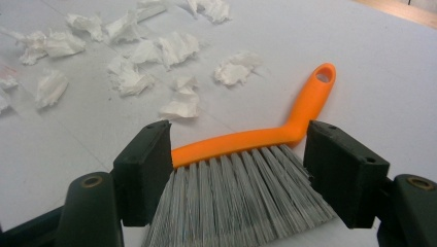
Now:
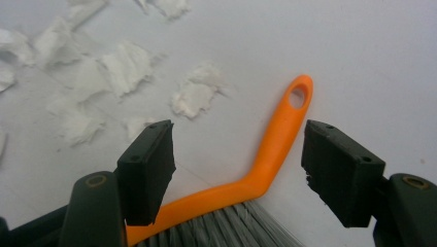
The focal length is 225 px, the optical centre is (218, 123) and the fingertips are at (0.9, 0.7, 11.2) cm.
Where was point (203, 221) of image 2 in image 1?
[241, 157]
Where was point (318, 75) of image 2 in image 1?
[339, 68]
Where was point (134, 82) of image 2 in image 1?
[184, 55]
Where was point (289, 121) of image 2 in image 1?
[318, 90]
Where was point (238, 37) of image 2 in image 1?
[270, 39]
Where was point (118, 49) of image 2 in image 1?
[172, 35]
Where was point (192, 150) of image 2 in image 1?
[229, 110]
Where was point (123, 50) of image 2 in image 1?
[176, 35]
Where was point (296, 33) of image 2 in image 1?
[318, 40]
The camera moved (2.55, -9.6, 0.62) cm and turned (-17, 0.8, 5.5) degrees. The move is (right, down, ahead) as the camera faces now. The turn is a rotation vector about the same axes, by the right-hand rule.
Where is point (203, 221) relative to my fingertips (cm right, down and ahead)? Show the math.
Match in image 1: (241, 157)
Lens distortion: small
Without the rotation = (241, 157) rotated by (17, -0.8, -5.5) degrees = (238, 88)
Disparity in y = 88 - 221 = -133 px
Pixels from centre = 88 - 123 = -35 px
Depth = (focal length × move down - pixels from centre × move ahead) / disparity = (225 × (-9.6) - (-35) × 0.62) / (-133) = (-2160 - (-21.7)) / (-133) = -2138.3 / (-133) = 16.1 cm
Right of the camera = (x - centre x) × depth / focal length = (203 - 218) × 16.1 / 225 = -1.1 cm
Down from the camera = (y - centre y) × depth / focal length = (221 - 123) × 16.1 / 225 = 7.0 cm
From the fingertips = (right, down, depth) - fingertips = (-1.1, 7.0, 16.1) - (0.9, 0.7, 11.2) = (-2.0, 6.3, 4.9) cm
If I closed now, would that point be between the fingertips? no
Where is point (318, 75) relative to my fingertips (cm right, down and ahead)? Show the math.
Match in image 1: (339, 68)
Lens distortion: small
Without the rotation = (339, 68) rotated by (17, -0.8, -5.5) degrees = (341, -23)
Disparity in y = -23 - 75 = -98 px
Pixels from centre = -23 - 123 = -146 px
Depth = (focal length × move down - pixels from centre × move ahead) / disparity = (225 × (-9.6) - (-146) × 0.62) / (-98) = (-2160 - (-90.52)) / (-98) = -2069.48 / (-98) = 21.1 cm
Right of the camera = (x - centre x) × depth / focal length = (318 - 218) × 21.1 / 225 = 9.4 cm
Down from the camera = (y - centre y) × depth / focal length = (75 - 123) × 21.1 / 225 = -4.5 cm
From the fingertips = (right, down, depth) - fingertips = (9.4, -4.5, 21.1) - (0.9, 0.7, 11.2) = (8.5, -5.2, 9.9) cm
If I closed now, would that point be between the fingertips? no
